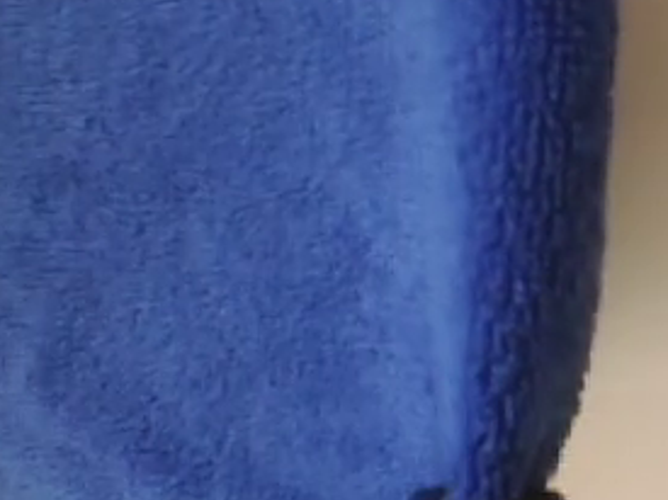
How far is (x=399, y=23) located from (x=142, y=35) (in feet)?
0.12

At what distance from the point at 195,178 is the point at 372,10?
0.111ft

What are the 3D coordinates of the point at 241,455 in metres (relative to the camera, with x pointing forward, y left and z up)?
(0.167, 0.013, -0.028)

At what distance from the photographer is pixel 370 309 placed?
0.528 ft

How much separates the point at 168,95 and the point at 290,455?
0.170 feet

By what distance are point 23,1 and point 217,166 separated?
0.115 feet

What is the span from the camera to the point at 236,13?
6.43 inches

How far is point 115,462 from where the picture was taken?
0.561ft

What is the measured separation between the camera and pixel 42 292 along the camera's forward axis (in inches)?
6.83

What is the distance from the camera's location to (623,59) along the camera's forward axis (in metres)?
0.15

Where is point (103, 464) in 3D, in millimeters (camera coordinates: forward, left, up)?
(171, 32, -30)

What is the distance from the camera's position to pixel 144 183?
6.67 inches

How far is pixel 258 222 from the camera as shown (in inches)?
6.52

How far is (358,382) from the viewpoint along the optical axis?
6.38 inches
